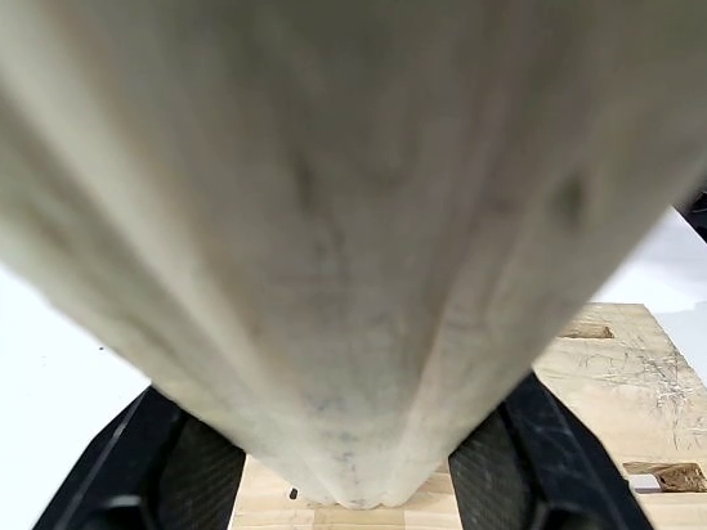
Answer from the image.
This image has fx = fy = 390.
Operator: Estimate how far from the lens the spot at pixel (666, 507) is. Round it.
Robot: Around 17 cm.
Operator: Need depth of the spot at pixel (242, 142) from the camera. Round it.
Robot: Around 4 cm.
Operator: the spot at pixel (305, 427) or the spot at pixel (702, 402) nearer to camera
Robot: The spot at pixel (305, 427).
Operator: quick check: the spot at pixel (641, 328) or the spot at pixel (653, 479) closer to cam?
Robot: The spot at pixel (653, 479).
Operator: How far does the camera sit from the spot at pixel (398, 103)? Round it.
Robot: Around 4 cm.
